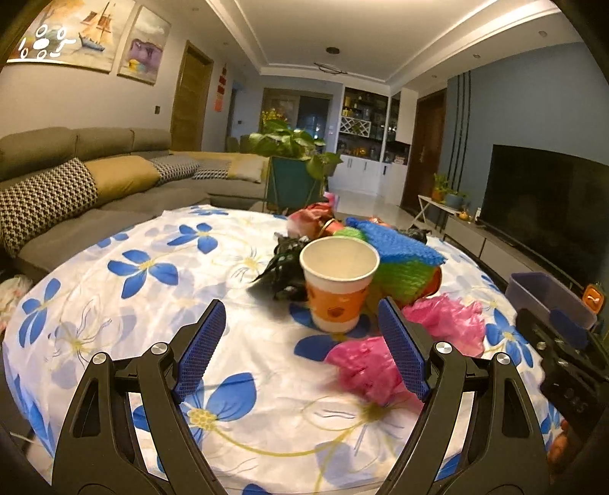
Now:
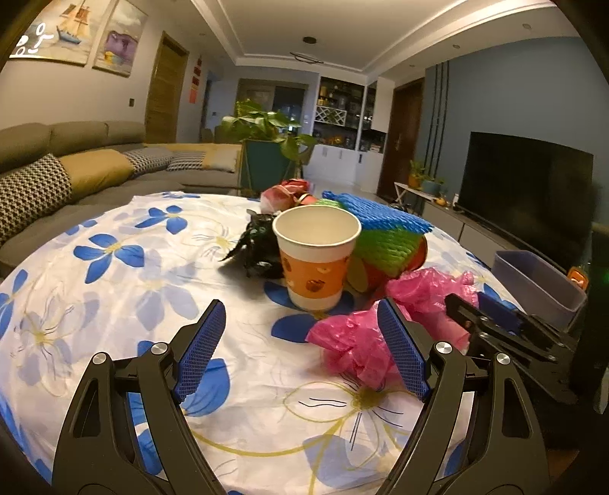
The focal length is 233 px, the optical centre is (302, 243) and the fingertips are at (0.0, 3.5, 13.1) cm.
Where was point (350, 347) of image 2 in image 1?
[362, 368]
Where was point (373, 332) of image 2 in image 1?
[382, 357]
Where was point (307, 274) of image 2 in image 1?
[329, 302]
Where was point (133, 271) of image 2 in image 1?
[167, 288]
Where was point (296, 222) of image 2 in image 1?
[321, 255]
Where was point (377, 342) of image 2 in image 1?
[384, 366]
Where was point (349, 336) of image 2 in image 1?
[362, 358]
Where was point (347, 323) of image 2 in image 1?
[361, 348]
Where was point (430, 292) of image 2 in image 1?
[440, 319]
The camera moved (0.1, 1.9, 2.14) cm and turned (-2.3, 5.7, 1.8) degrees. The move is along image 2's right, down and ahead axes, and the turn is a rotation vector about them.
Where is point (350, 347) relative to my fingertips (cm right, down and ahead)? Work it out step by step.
Same point in image 1: (362, 368)
Lens distortion: too large to triangulate
Depth by eye ≈ 14.2 cm
Right of the camera ≈ 3.2 cm
Down from the camera ≈ 7.0 cm
From the fingertips = (right, down, depth) − fingertips = (3.2, 7.0, 14.2) − (0.0, 3.5, 13.1) = (3.2, 3.5, 1.1) cm
Would the fingertips close on that exact spot? no
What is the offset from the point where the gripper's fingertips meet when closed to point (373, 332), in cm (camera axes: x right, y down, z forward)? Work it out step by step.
Same point in image 1: (382, 357)
Lens distortion: too large to triangulate
Depth by eye ≈ 13.3 cm
Right of the camera ≈ 4.5 cm
Down from the camera ≈ 5.6 cm
From the fingertips = (right, down, depth) − fingertips = (4.5, 5.6, 13.3) − (0.0, 3.5, 13.1) = (4.5, 2.1, 0.2) cm
Would the fingertips close on that exact spot? no
